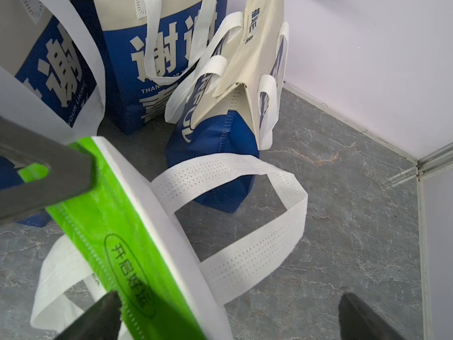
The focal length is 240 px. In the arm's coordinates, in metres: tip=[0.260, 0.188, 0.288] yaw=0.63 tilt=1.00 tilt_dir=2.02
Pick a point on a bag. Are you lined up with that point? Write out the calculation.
Bag: at (118, 223)
Where the gripper would land, going straight down: (175, 313)
Gap right in the picture ≈ -0.048 m
Gap up in the picture ≈ 0.030 m
Picture right, in the arm's axes = (cos(yaw), sin(yaw)) = (cos(0.63), sin(0.63)) = (0.808, 0.589)
Picture up, in the arm's axes = (-sin(yaw), cos(yaw)) = (-0.589, 0.808)
Move = gap right × picture right + gap up × picture up = -0.048 × (0.808, 0.589) + 0.030 × (-0.589, 0.808) = (-0.056, -0.004) m
New position = tip + move = (0.260, 0.188) + (-0.056, -0.004) = (0.204, 0.184) m
Distance to move = √((-0.056)² + (-0.004)²) = 0.056 m
Lined up (within 0.02 m)? 0.056 ≥ 0.02, so no
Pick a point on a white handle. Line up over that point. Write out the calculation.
White handle: at (187, 186)
Where the gripper would land, going straight down: (175, 313)
Gap right in the picture ≈ -0.019 m, after correcting for the viewing angle (in raw pixels, the point is right of the landing spot)
Gap up in the picture ≈ 0.064 m
Picture right, in the arm's axes = (cos(yaw), sin(yaw)) = (cos(0.63), sin(0.63)) = (0.808, 0.589)
Picture up, in the arm's axes = (-sin(yaw), cos(yaw)) = (-0.589, 0.808)
Move = gap right × picture right + gap up × picture up = -0.019 × (0.808, 0.589) + 0.064 × (-0.589, 0.808) = (-0.053, 0.041) m
New position = tip + move = (0.260, 0.188) + (-0.053, 0.041) = (0.207, 0.229) m
Distance to move = √((-0.053)² + 0.041²) = 0.067 m
Lined up already (within 0.02 m)? 0.067 ≥ 0.02, so no
